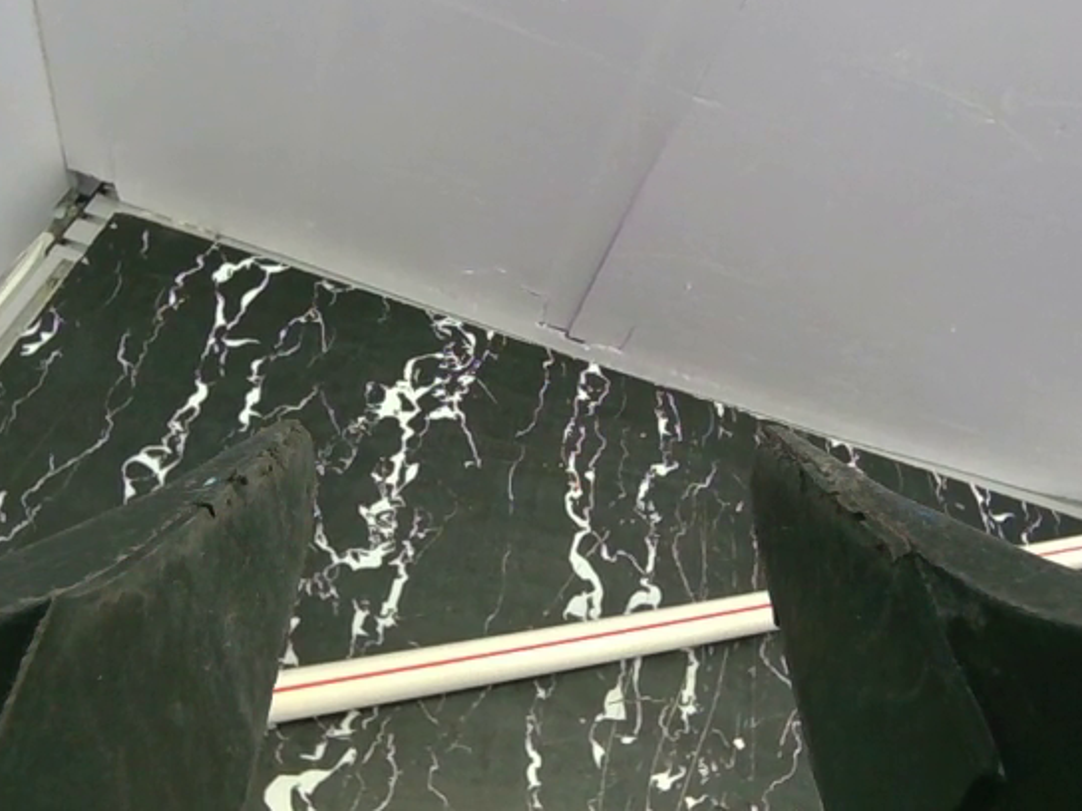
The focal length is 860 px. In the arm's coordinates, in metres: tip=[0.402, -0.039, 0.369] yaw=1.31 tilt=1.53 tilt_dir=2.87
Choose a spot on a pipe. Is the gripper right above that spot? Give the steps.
Pipe: at (398, 676)
Where the gripper would land: (337, 805)
Gap right in the image ≈ 0.021 m
Gap up in the image ≈ 0.060 m
Image right, in the arm's axes = (cos(yaw), sin(yaw)) = (cos(1.31), sin(1.31)) = (0.258, 0.966)
Image up, in the arm's axes = (-sin(yaw), cos(yaw)) = (-0.966, 0.258)
Move = gap right × image right + gap up × image up = 0.021 × (0.258, 0.966) + 0.060 × (-0.966, 0.258) = (-0.053, 0.036) m
Goal = tip + move = (0.402, -0.039) + (-0.053, 0.036) = (0.349, -0.003) m
Distance to move = √((-0.053)² + 0.036²) = 0.064 m
Lined up (within 0.02 m)? 0.064 ≥ 0.02, so no
